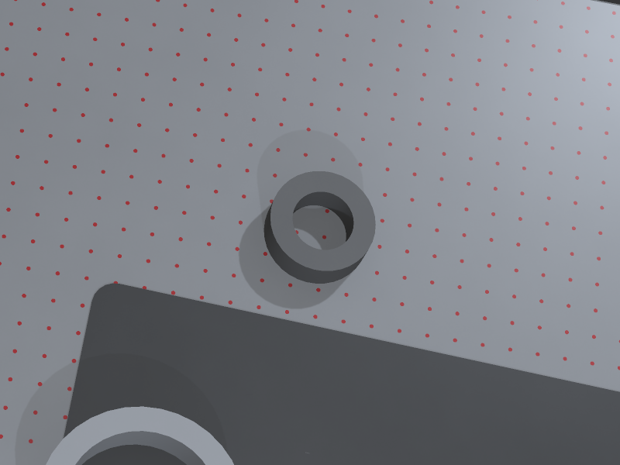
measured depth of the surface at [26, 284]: 1.142 m
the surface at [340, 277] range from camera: 1.171 m
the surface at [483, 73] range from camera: 1.235 m
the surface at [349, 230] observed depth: 1.178 m
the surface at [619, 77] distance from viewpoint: 1.251 m
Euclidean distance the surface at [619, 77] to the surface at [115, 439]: 0.355 m
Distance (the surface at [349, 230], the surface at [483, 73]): 0.127 m
